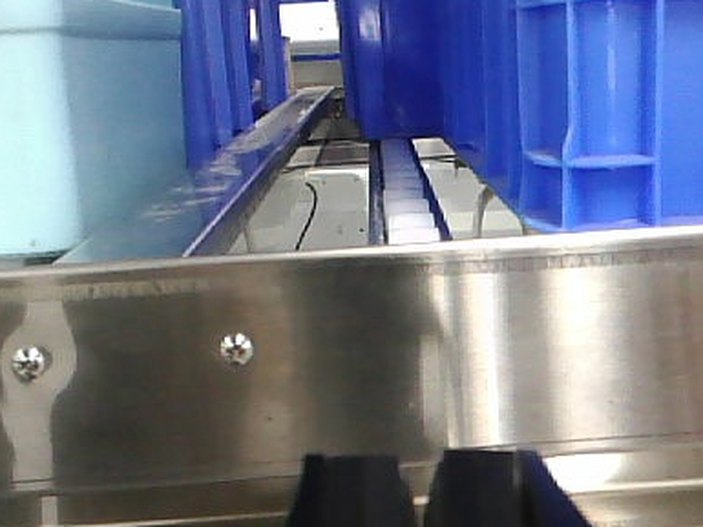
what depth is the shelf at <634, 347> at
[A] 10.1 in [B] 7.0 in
A
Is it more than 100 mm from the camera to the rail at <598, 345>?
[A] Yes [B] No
A
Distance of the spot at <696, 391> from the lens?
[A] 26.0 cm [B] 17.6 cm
A
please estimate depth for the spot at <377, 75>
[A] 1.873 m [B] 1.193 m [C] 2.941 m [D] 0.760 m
D
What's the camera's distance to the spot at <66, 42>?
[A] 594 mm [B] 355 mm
B
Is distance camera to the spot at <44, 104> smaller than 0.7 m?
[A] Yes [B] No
A
